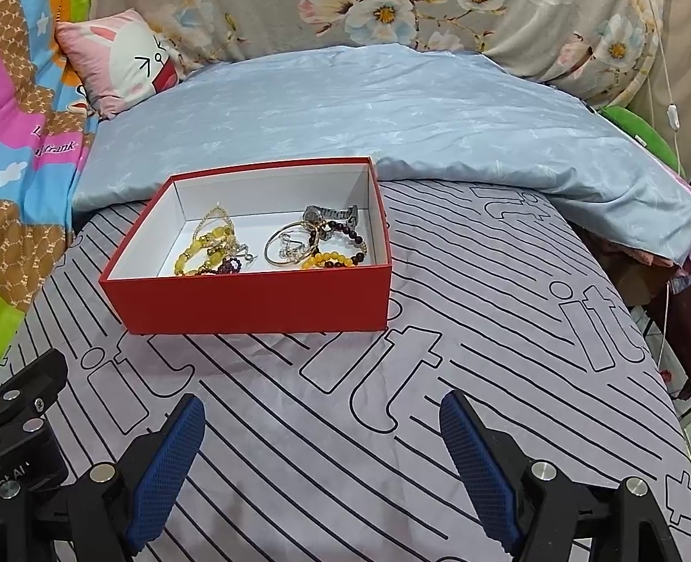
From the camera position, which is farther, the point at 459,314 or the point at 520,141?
the point at 520,141

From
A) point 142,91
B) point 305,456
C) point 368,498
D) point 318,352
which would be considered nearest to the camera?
point 368,498

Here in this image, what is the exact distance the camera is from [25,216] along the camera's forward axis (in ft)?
1.27

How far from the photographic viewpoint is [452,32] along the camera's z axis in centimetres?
94.2

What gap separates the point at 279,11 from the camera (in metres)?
0.88

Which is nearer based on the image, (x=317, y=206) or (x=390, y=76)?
(x=317, y=206)

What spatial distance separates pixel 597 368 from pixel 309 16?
1.16 metres

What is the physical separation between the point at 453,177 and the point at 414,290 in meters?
0.22

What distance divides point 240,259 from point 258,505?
23.6cm

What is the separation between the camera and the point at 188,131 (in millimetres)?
553

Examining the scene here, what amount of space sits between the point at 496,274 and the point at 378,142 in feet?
0.82

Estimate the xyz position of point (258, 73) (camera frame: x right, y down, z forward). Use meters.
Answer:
(-0.241, -0.607, 0.900)

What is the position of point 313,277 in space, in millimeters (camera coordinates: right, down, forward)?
(-21, -2, 240)

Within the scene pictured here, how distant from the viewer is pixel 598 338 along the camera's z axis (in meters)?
0.26

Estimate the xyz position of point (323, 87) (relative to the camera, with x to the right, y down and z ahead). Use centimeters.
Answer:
(-4.4, -44.1, 73.5)

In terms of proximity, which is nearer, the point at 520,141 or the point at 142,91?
the point at 520,141

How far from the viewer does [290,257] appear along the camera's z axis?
0.35 meters

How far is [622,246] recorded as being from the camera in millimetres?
444

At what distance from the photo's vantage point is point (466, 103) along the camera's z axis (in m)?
0.66

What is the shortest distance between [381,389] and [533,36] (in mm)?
1213

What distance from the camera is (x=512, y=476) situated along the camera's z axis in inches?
2.62

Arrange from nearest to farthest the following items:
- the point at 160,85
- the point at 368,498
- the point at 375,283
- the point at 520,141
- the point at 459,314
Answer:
the point at 368,498 < the point at 375,283 < the point at 459,314 < the point at 520,141 < the point at 160,85

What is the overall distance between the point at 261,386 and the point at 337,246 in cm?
16.7
